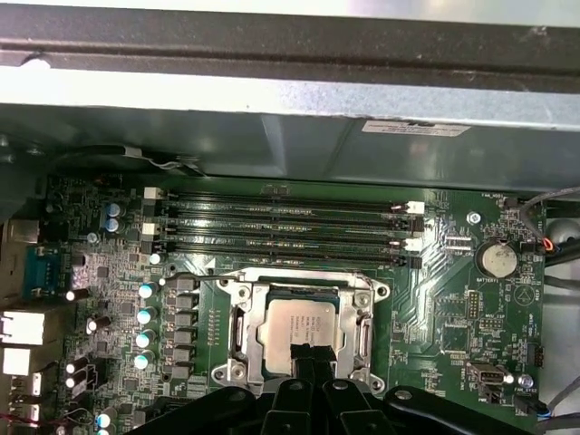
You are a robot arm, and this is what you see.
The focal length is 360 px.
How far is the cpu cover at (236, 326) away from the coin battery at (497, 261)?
156 mm.

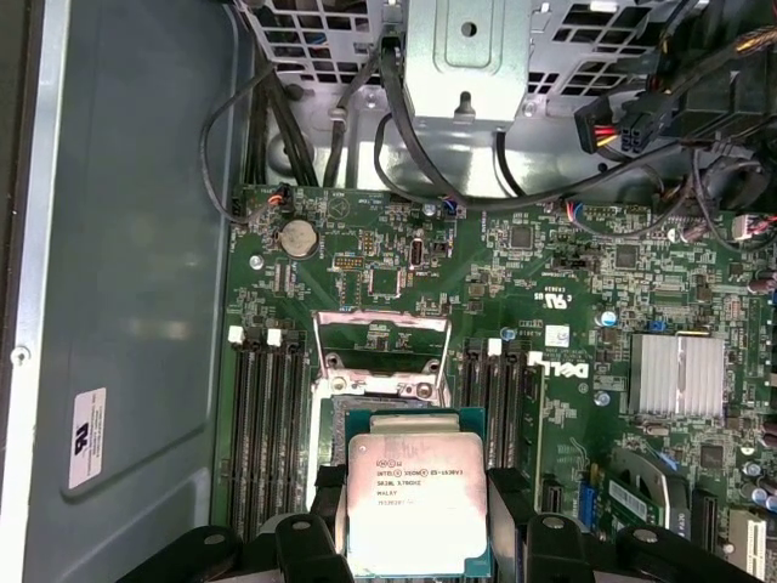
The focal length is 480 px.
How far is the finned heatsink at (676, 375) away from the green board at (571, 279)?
73 mm.

